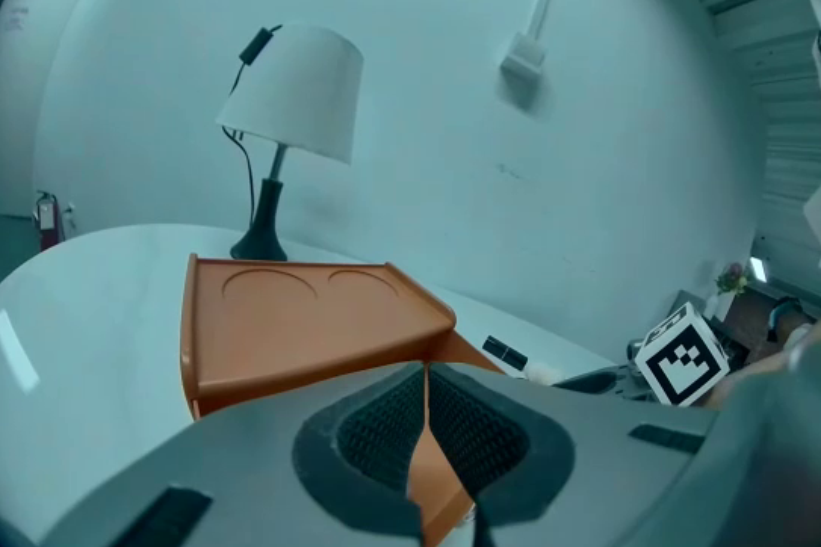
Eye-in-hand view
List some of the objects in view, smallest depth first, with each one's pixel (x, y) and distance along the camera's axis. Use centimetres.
orange plastic tray: [250, 330]; 13.1 cm
white table lamp: [298, 85]; 22.1 cm

